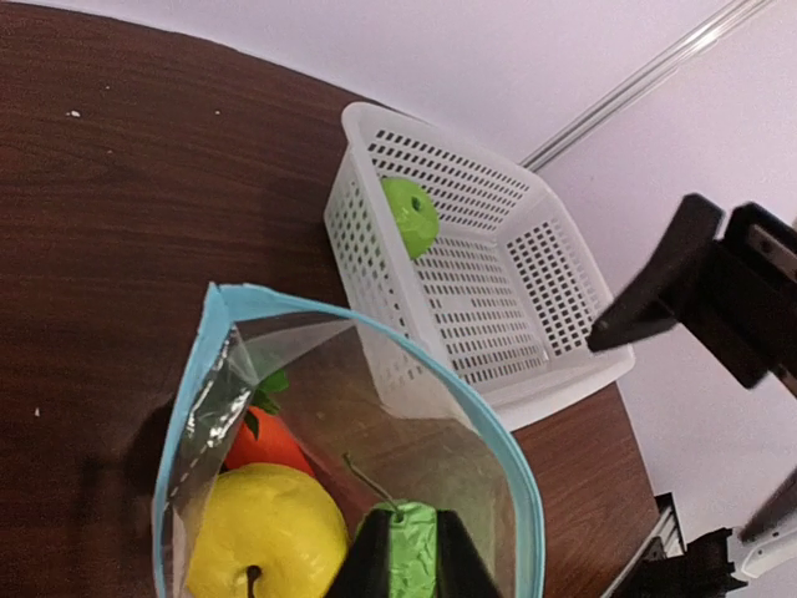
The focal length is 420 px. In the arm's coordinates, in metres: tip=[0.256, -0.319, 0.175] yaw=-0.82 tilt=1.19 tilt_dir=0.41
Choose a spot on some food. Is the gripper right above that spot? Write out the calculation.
Food: at (272, 541)
Spot straight below the gripper: (295, 539)
Gap right in the picture ≈ -0.007 m
Gap up in the picture ≈ -0.002 m
Picture right, in the arm's axes = (cos(yaw), sin(yaw)) = (cos(-0.82), sin(-0.82)) = (0.682, -0.731)
Picture up, in the arm's axes = (-sin(yaw), cos(yaw)) = (0.731, 0.682)
Move = gap right × picture right + gap up × picture up = -0.007 × (0.682, -0.731) + (-0.002) × (0.731, 0.682) = (-0.006, 0.004) m
Target = tip + move = (0.256, -0.319) + (-0.006, 0.004) = (0.250, -0.315) m
Length of the move = √((-0.006)² + 0.004²) = 0.007 m
Lined up (within 0.02 m)? 0.007 < 0.02, so yes
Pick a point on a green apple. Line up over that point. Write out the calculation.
Green apple: at (411, 204)
Spot straight below the gripper: (295, 539)
Gap right in the picture ≈ 0.069 m
Gap up in the picture ≈ 0.257 m
Picture right, in the arm's axes = (cos(yaw), sin(yaw)) = (cos(-0.82), sin(-0.82)) = (0.682, -0.731)
Picture up, in the arm's axes = (-sin(yaw), cos(yaw)) = (0.731, 0.682)
Move = gap right × picture right + gap up × picture up = 0.069 × (0.682, -0.731) + 0.257 × (0.731, 0.682) = (0.235, 0.125) m
Target = tip + move = (0.256, -0.319) + (0.235, 0.125) = (0.491, -0.194) m
Length of the move = √(0.235² + 0.125²) = 0.266 m
Already lined up (within 0.02 m)? 0.266 ≥ 0.02, so no
